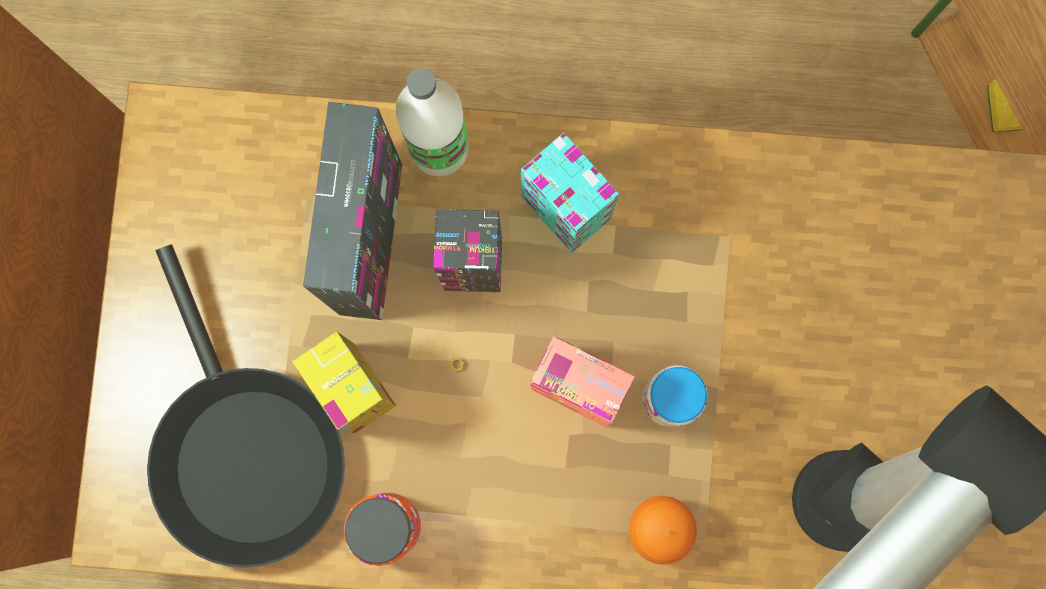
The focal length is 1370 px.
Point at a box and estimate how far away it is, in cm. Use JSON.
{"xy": [344, 383], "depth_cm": 155.0}
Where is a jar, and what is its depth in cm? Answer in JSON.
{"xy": [675, 396], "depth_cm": 161.3}
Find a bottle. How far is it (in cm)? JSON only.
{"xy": [432, 123], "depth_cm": 153.9}
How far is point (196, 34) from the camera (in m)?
2.538
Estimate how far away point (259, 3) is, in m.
2.545
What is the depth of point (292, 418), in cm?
170.9
